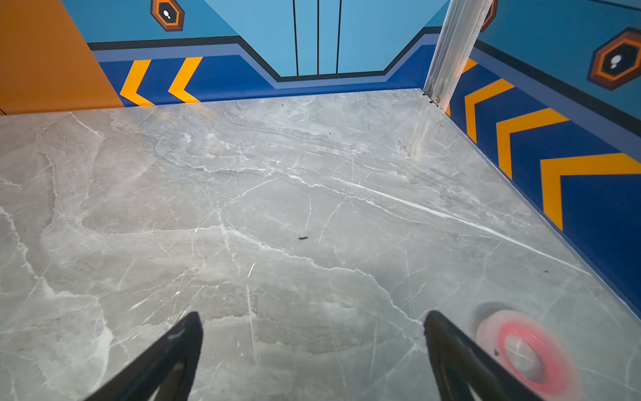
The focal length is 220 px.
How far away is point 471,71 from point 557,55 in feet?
0.412

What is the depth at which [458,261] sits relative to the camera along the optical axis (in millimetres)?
190

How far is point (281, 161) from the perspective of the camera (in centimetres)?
27.6

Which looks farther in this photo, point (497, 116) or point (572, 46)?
point (497, 116)

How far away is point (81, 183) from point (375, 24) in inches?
18.09

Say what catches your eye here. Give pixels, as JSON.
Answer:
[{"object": "small red ring", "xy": [527, 351]}]

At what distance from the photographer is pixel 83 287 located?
7.08 inches

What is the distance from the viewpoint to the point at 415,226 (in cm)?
21.3

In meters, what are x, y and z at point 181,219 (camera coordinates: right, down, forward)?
(-0.131, 0.023, 0.222)

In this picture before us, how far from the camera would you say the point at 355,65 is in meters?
0.410

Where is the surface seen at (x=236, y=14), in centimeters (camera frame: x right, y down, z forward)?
(-11.7, -25.7, 34.2)

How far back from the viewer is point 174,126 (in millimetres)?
332

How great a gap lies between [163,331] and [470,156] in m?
0.349

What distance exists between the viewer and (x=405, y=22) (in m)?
0.374

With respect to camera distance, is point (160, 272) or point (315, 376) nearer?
point (315, 376)

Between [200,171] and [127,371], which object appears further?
[200,171]

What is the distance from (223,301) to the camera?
0.564 feet

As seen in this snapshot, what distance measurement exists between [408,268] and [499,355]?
0.231 ft
